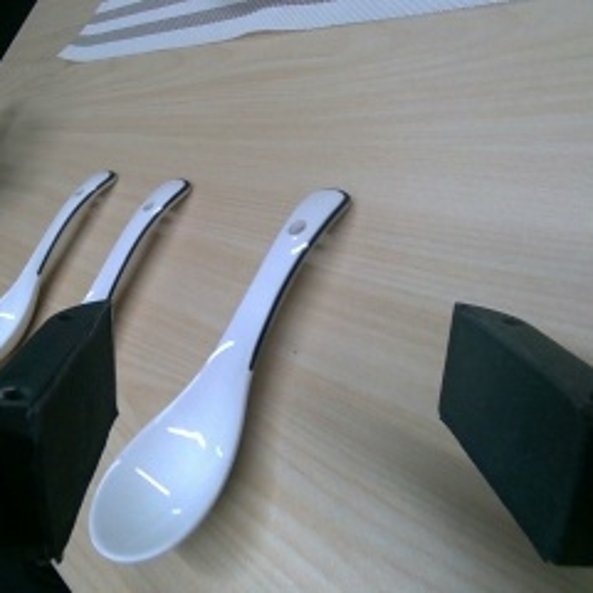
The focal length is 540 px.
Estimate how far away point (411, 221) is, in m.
0.164
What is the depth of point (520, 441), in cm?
7.7
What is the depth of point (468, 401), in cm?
9.0
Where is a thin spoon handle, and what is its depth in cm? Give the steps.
Pixel: (324, 206)
Edges: (236, 349), (331, 190)
Size in the image = √((331 − 236)² + (349 − 190)²) = 185 px
Physical size ≈ 6.4 cm
Depth = focal length × physical size / size in the image = 540 × 6.4 / 185 = 18.7 cm
